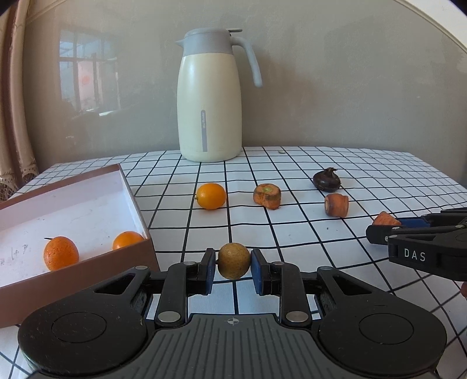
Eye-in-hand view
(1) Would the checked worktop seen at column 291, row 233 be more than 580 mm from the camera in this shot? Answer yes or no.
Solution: no
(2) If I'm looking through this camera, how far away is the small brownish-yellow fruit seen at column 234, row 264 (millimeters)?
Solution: about 139 mm
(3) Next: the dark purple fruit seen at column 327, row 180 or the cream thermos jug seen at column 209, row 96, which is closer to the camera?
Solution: the dark purple fruit
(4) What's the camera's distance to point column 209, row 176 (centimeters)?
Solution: about 37 cm
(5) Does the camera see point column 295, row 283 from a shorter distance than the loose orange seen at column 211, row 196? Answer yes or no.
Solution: yes
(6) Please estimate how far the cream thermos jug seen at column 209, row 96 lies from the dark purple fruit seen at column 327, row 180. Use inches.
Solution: about 10 in
